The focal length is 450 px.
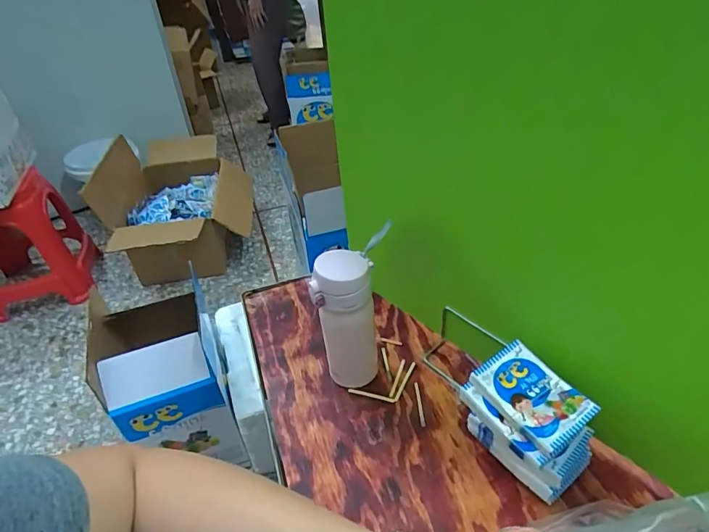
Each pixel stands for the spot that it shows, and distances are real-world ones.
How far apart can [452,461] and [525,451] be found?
0.356ft

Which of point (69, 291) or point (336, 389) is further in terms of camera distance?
point (69, 291)

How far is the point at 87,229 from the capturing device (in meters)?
2.156

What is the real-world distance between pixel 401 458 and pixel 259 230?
63.29 inches

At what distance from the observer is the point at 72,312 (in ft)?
5.520

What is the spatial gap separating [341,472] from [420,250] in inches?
28.45

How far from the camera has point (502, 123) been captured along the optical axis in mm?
885

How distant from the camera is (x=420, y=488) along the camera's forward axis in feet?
1.626

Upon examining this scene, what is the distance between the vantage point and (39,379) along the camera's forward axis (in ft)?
4.838

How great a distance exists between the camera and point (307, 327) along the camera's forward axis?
0.697 m

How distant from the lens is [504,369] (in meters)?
0.477

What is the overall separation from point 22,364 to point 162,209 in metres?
0.736

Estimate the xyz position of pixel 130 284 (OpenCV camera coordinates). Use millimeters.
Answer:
(-908, 75, 1804)

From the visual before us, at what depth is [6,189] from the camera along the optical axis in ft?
4.819

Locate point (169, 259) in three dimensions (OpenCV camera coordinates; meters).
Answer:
(-0.683, -0.023, 1.645)

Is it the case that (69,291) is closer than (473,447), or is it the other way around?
(473,447)

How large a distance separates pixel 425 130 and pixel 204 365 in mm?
655

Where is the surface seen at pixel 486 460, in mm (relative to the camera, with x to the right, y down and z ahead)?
(153, 226, 518)

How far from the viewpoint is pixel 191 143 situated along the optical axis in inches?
89.59

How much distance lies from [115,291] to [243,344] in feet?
2.938

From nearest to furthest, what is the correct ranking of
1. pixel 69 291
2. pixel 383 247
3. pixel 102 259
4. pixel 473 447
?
pixel 473 447 → pixel 383 247 → pixel 69 291 → pixel 102 259

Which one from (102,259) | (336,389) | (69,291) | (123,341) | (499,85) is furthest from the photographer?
(102,259)
